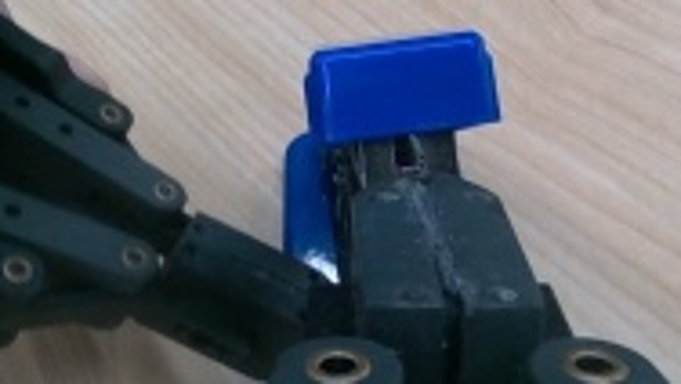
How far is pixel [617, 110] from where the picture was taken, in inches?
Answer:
9.7 in from the camera.
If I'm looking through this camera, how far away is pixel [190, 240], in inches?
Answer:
The depth is 6.3 in.
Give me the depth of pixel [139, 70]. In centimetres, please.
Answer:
Roughly 28.0 cm.
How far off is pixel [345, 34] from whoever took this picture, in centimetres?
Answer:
I'd say 28.3 cm.
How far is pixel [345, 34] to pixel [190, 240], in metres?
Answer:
Just about 0.145 m.
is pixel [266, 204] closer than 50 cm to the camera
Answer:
yes
